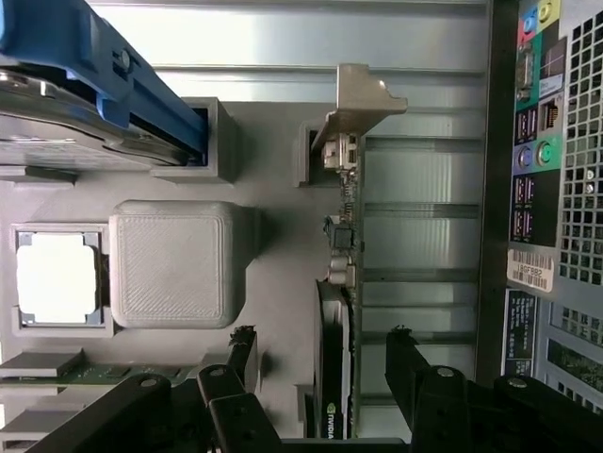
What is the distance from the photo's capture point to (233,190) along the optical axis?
0.219 metres

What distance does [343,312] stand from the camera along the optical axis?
146 mm

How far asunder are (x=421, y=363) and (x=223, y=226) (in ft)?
0.263

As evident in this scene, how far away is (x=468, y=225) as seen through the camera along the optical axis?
225 millimetres

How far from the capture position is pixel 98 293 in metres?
0.209

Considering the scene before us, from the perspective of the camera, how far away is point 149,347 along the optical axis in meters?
0.223

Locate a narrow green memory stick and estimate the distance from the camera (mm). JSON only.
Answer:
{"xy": [104, 375], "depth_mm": 206}

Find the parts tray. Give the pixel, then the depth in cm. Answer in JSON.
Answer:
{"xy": [273, 274], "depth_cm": 22.2}

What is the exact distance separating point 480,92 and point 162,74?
0.623 ft

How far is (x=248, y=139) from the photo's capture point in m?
0.217

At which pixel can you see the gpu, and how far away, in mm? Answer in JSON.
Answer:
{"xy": [341, 244], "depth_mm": 149}

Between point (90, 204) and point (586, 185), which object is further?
point (90, 204)

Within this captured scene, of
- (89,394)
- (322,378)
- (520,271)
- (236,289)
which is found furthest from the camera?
(89,394)

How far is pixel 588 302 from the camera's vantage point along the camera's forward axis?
154 millimetres

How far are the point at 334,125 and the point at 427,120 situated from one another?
0.125 meters

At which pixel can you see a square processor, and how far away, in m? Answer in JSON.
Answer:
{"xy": [57, 277], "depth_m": 0.204}

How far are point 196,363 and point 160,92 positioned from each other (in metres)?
0.162

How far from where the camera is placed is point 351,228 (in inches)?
5.78

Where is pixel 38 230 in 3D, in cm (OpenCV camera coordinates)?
(-14.7, 0.0, 20.6)

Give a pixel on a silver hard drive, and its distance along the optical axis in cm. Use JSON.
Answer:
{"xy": [86, 103], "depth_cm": 8.6}

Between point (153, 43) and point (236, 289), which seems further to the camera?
point (153, 43)

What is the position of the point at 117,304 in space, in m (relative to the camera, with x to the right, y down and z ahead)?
(-0.040, 0.016, 0.081)
